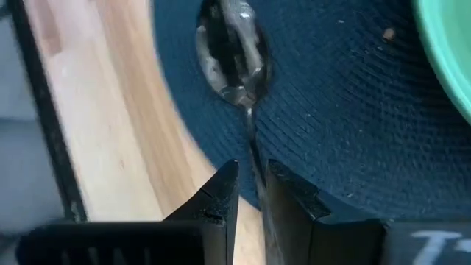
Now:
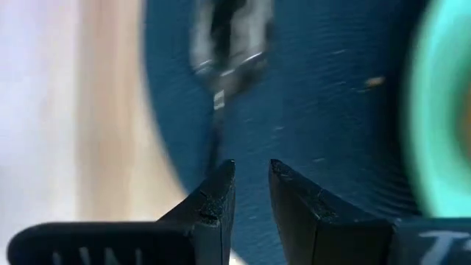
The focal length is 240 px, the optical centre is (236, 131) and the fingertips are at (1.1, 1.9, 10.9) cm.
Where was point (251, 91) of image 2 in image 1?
[269, 94]
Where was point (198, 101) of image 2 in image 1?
[230, 117]
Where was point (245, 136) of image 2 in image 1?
[279, 134]
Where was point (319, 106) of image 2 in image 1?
[339, 80]
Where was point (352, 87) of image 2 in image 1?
[365, 50]
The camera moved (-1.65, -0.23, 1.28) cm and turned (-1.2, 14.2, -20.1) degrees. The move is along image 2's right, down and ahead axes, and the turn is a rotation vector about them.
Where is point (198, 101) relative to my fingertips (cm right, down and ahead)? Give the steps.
In image 1: (230, 117)
Lens distortion: small
With the camera's turn undone = (230, 117) rotated by (1.2, -14.2, 20.1) degrees = (176, 100)
Disparity in x = 176 - 198 = -22 px
Pixels from centre = 176 - 236 = -60 px
Depth = (focal length × move right - pixels from centre × move ahead) / disparity = (240 × (-1.65) - (-60) × 1.28) / (-22) = (-396 - (-76.8)) / (-22) = -319.2 / (-22) = 14.5 cm
Right of the camera = (x - centre x) × depth / focal length = (198 - 236) × 14.5 / 240 = -2.3 cm
Down from the camera = (y - centre y) × depth / focal length = (101 - 131) × 14.5 / 240 = -1.8 cm
From the fingertips = (right, down, depth) - fingertips = (-2.3, -1.8, 14.5) - (1.1, 1.9, 10.9) = (-3.4, -3.7, 3.6) cm
Between the fingers? no
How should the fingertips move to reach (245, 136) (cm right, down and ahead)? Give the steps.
In image 1: (279, 134)
Lens distortion: small
With the camera's turn undone = (279, 134) rotated by (1.2, -14.2, 20.1) degrees = (218, 133)
Disparity in x = 218 - 245 = -27 px
Pixels from centre = 218 - 236 = -18 px
Depth = (focal length × move right - pixels from centre × move ahead) / disparity = (240 × (-1.65) - (-18) × 1.28) / (-27) = (-396 - (-23.04)) / (-27) = -372.96 / (-27) = 13.8 cm
Right of the camera = (x - centre x) × depth / focal length = (245 - 236) × 13.8 / 240 = 0.5 cm
Down from the camera = (y - centre y) × depth / focal length = (136 - 131) × 13.8 / 240 = 0.3 cm
From the fingertips = (right, down, depth) - fingertips = (0.5, 0.3, 13.8) - (1.1, 1.9, 10.9) = (-0.6, -1.6, 2.9) cm
Between the fingers? no
